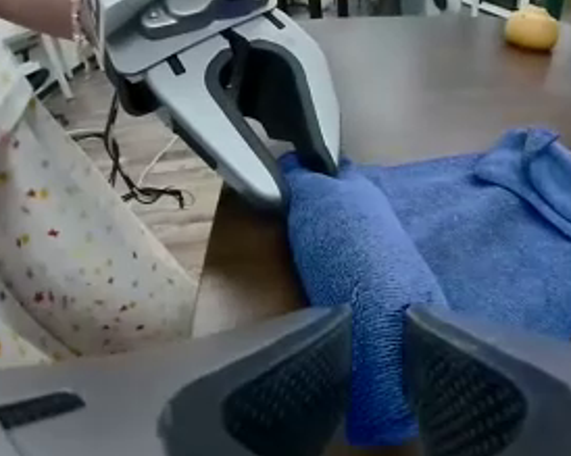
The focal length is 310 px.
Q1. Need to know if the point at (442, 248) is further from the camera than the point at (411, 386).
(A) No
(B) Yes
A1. B

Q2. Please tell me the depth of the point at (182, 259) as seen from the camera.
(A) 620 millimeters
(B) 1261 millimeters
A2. B

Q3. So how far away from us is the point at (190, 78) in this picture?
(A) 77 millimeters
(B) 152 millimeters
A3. B

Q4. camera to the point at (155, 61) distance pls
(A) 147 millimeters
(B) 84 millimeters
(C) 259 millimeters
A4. A

